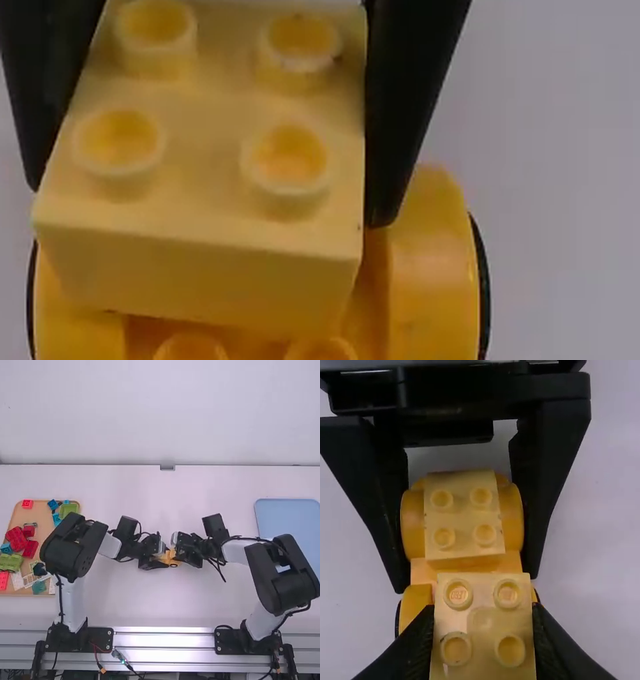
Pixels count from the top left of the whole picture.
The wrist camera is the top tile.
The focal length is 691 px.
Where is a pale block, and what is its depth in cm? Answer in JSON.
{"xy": [203, 185], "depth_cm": 6.9}
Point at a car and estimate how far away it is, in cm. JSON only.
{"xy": [434, 274], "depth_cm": 8.4}
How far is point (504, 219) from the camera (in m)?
0.130
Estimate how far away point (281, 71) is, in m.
0.075
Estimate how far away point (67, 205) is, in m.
0.068
